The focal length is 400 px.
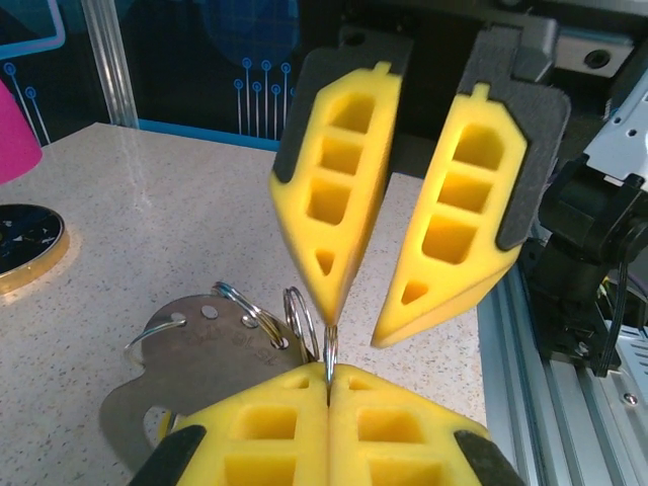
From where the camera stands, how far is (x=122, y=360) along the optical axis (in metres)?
0.334

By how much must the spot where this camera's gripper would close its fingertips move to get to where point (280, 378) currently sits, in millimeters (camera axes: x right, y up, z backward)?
(-10, 6, 11)

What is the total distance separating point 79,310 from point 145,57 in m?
0.569

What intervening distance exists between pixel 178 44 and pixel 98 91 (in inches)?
7.38

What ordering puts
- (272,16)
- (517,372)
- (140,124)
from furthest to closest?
(140,124) > (272,16) > (517,372)

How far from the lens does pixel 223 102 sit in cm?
75.7

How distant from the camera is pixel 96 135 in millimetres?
716

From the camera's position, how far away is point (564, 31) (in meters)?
0.106

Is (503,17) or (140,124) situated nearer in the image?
(503,17)

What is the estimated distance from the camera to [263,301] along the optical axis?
1.324 feet

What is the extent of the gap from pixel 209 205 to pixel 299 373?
19.38 inches

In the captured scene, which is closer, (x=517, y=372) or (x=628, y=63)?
(x=628, y=63)

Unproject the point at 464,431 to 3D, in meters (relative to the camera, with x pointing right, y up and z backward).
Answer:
(0.023, -0.030, -0.063)

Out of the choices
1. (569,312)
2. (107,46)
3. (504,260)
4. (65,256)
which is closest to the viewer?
(504,260)

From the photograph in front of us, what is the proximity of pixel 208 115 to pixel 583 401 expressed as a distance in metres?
0.746

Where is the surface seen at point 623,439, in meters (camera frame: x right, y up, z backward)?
(0.233, -0.154, -0.304)

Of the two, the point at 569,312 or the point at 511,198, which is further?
the point at 569,312

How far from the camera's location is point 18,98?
61.3 cm

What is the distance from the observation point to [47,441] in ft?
0.907

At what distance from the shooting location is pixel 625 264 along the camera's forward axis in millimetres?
355

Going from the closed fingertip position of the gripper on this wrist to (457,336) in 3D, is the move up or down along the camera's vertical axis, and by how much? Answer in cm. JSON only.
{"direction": "down", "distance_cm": 5.7}

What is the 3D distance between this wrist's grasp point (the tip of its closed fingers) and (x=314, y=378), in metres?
0.013

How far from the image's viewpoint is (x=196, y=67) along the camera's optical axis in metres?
0.731

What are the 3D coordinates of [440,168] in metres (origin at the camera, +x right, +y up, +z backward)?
(0.028, 0.017, -0.093)

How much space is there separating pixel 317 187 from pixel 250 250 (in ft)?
1.250

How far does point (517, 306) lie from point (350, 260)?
0.385 metres

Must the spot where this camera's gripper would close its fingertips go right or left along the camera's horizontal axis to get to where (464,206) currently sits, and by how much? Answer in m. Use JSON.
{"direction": "right", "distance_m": 0.034}
